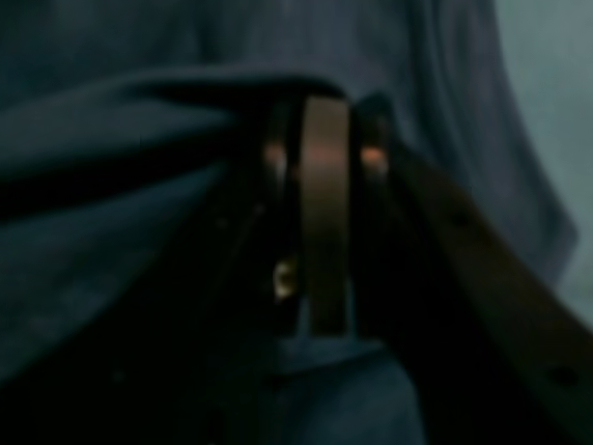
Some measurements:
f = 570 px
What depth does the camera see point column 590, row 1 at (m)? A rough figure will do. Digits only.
0.15
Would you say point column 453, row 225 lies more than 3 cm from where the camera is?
yes
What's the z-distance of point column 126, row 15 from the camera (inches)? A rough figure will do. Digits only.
6
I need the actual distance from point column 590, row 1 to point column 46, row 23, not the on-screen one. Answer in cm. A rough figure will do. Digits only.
15
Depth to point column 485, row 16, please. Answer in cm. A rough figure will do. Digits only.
15
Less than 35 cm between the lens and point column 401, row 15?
yes
